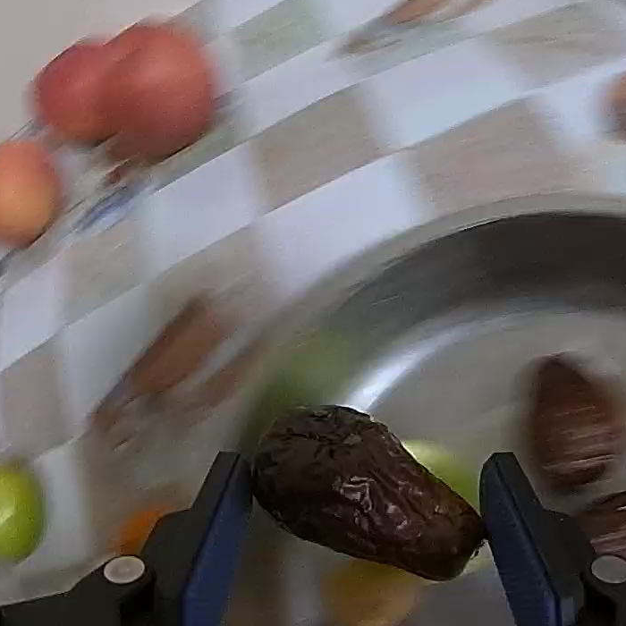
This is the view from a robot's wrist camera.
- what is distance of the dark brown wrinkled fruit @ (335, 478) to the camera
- 0.111 m.
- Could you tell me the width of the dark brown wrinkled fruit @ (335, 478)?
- 0.027 m.
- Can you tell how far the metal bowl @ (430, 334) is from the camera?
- 0.198 m.
